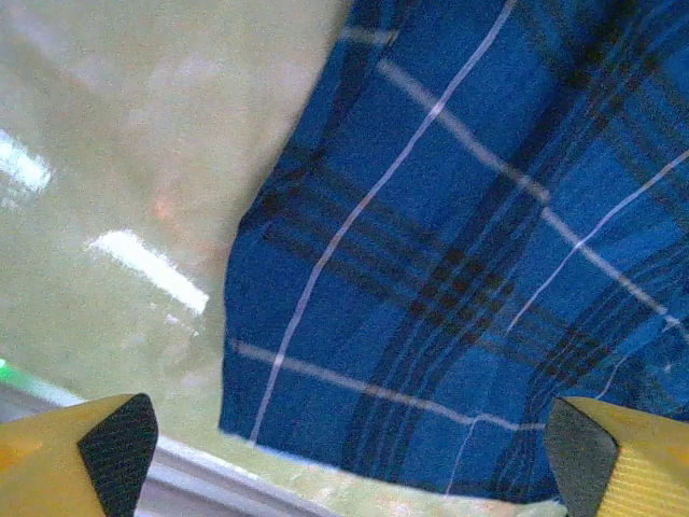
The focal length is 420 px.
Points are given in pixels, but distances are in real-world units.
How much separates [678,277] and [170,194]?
27.9 cm

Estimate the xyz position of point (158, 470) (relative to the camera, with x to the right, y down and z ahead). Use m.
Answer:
(-0.090, 0.103, 0.204)

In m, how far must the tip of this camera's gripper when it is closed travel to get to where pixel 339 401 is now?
0.085

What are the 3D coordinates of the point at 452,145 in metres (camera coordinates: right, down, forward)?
(0.040, -0.042, 0.157)

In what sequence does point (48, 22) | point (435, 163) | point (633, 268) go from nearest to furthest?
point (48, 22) < point (435, 163) < point (633, 268)

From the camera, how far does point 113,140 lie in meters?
0.120

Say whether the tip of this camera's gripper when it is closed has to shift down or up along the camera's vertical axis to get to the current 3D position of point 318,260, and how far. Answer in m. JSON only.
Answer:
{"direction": "up", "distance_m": 0.029}

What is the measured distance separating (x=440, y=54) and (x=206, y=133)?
8.1 centimetres

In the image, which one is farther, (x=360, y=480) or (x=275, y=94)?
(x=360, y=480)

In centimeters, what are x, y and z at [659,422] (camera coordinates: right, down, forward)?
(5.7, 3.0, 7.5)

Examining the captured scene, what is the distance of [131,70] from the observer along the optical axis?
0.375 feet

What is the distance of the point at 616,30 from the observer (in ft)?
0.506

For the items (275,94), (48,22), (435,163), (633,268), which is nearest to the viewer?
(48,22)

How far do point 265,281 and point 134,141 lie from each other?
0.200ft

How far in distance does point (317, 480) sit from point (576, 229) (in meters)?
0.187

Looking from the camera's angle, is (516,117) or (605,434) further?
(516,117)

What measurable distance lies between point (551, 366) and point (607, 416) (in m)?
0.186

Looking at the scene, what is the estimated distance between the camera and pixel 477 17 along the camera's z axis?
137 mm

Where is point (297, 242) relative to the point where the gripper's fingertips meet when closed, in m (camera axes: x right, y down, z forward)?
(-0.018, -0.035, 0.053)

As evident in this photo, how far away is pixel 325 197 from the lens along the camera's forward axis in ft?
0.488

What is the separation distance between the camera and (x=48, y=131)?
0.114m

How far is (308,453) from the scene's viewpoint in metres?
0.175

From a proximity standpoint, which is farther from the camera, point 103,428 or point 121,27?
point 121,27

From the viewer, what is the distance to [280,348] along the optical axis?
0.156m

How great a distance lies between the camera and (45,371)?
14.5cm

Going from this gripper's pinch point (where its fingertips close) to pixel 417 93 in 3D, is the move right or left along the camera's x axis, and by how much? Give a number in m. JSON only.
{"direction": "right", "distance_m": 0.024}

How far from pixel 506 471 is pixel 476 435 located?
0.048m
